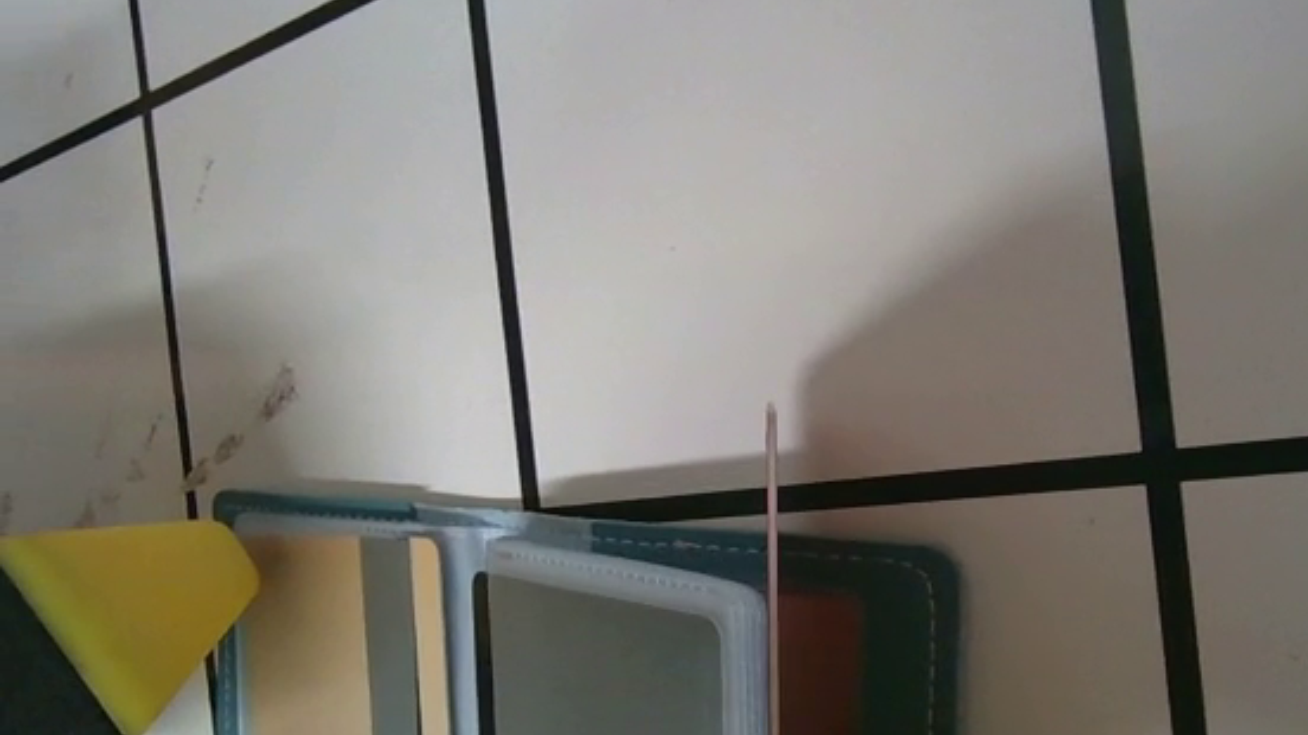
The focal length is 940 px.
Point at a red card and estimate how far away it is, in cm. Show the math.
Position in the image: (821, 676)
Endpoints: (780, 667), (861, 667)
Size in pixels = 861 - 780 = 81 px
True size ~ 1.2 cm
Depth = focal length * true size / size in pixels = 940 * 1.2 / 81 = 13.9 cm
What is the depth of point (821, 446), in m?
0.134
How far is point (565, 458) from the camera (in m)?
0.156
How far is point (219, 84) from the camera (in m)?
0.194
